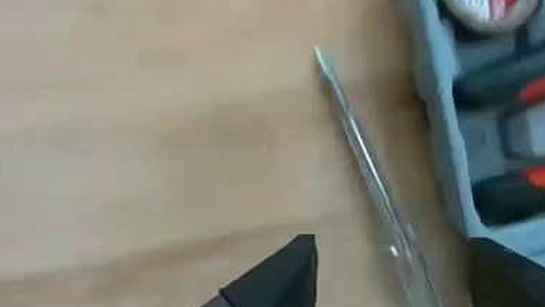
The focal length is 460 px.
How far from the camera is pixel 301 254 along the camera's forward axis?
0.305 feet

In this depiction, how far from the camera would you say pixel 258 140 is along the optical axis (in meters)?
0.151

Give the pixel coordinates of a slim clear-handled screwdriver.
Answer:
[385,223]

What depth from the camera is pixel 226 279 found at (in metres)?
0.150

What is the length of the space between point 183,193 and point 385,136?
0.224ft

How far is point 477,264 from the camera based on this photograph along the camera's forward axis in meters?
0.090

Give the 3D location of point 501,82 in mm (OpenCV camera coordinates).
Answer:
(72, -23, 138)

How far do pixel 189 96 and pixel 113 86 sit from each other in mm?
22

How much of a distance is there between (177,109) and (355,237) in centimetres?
7.1

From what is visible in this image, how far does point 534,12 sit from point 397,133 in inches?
2.34

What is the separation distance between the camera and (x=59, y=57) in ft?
0.479

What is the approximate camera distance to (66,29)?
5.75 inches

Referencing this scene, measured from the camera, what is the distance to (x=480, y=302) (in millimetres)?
89

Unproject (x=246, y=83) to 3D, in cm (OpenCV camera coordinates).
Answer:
(-0.8, -2.2, 15.0)

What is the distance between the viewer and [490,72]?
0.140 m
